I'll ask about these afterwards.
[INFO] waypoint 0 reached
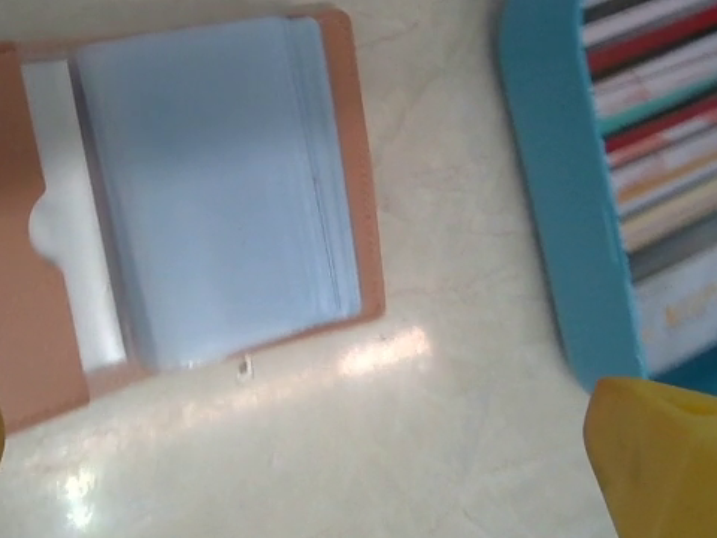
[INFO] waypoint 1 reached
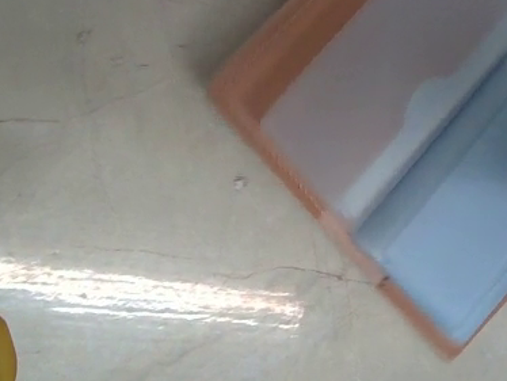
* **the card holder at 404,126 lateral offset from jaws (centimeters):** right: 4.3
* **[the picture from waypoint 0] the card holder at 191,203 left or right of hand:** left
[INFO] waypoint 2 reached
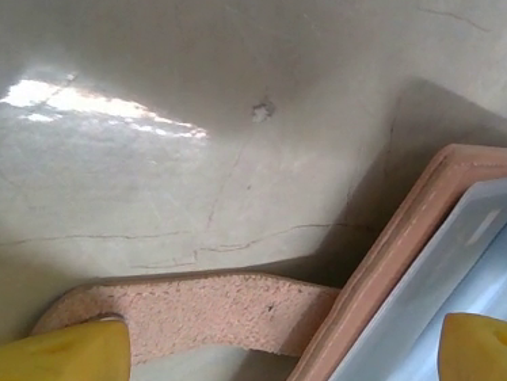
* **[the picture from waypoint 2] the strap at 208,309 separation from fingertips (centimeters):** 1.9
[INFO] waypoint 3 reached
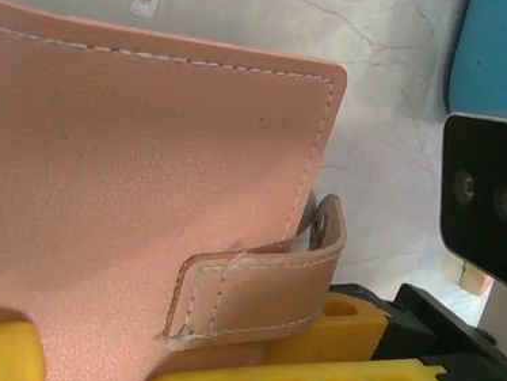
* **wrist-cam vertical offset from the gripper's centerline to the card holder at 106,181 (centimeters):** up: 2.9
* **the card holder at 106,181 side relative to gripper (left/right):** left
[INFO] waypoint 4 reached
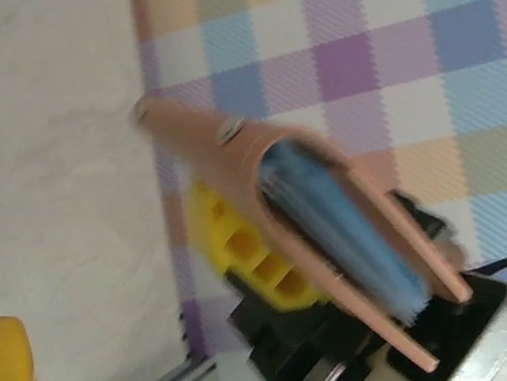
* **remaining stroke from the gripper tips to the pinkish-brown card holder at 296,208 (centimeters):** 2.9
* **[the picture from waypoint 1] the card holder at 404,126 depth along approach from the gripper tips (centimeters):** 9.4
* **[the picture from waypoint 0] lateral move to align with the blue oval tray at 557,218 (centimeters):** right: 9.4
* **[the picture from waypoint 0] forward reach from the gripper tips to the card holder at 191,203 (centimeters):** 8.7
